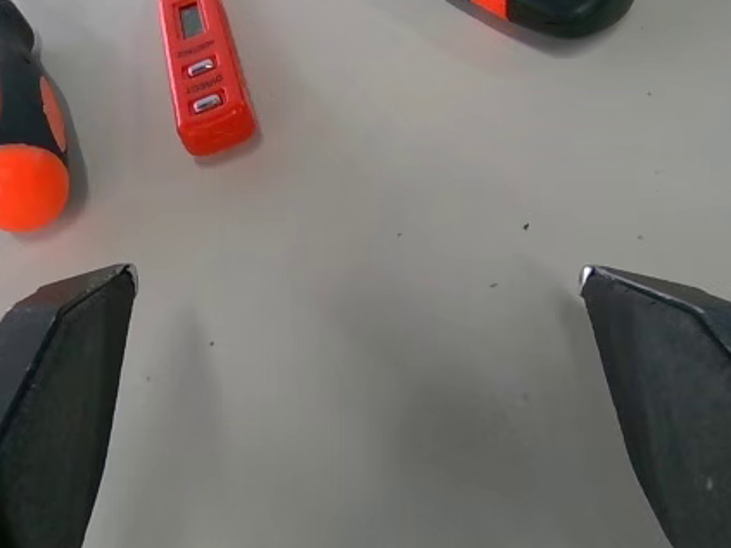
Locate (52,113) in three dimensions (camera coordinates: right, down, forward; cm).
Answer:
(-6.8, -3.5, 14.3)

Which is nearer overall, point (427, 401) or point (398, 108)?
point (427, 401)

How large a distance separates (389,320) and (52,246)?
0.237 feet

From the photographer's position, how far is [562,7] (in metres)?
0.138

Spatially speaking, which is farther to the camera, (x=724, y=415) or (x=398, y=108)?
(x=398, y=108)

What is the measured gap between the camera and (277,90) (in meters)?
0.152

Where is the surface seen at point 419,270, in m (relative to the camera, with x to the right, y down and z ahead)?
(0.009, -0.001, 0.122)

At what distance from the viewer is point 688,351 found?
0.079 metres

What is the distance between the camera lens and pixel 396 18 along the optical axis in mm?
159

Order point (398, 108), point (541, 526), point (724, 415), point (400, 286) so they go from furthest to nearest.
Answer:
point (398, 108) > point (400, 286) > point (541, 526) > point (724, 415)

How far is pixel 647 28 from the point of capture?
0.146 meters

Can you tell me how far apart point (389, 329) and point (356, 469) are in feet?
0.079

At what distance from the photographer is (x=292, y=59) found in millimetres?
157

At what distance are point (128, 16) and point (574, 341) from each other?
13.3 cm

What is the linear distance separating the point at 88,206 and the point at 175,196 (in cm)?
1.9

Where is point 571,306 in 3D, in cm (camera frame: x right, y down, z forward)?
(3.3, 0.5, 11.5)

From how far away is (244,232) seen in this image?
133 mm

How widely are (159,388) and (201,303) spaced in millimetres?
18

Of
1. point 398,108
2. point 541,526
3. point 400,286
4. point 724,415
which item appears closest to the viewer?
point 724,415

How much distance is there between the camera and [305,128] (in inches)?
5.71

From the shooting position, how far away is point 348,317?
0.119 m

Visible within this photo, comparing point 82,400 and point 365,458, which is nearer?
point 82,400

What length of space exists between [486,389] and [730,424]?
42 millimetres
